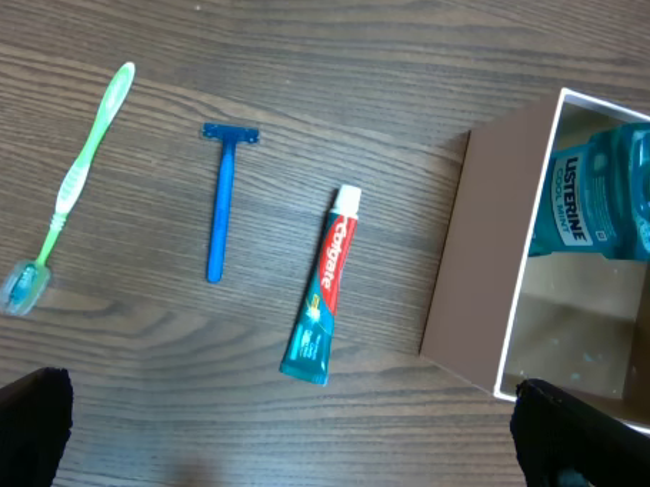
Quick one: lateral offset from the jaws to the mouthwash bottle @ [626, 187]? right by 177 mm
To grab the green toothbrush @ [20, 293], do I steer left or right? left
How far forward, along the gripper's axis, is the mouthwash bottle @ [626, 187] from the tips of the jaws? 157 mm
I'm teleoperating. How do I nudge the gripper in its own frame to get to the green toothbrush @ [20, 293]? left by 174 mm, then down by 95 mm, then forward by 179 mm
